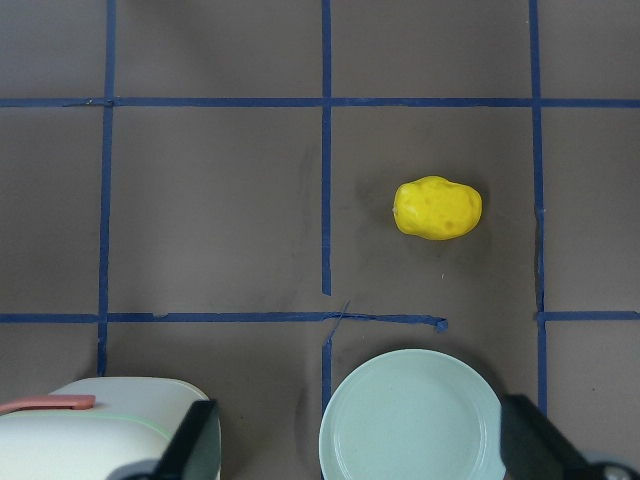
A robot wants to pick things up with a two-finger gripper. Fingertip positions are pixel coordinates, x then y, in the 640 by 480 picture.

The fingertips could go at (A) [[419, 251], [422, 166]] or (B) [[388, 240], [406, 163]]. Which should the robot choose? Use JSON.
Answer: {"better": "A", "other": "slips"}

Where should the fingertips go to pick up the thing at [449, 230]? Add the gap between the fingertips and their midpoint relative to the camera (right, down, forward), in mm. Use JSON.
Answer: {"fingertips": [[426, 248], [442, 171]], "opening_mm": 84, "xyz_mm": [114, -29, 488]}

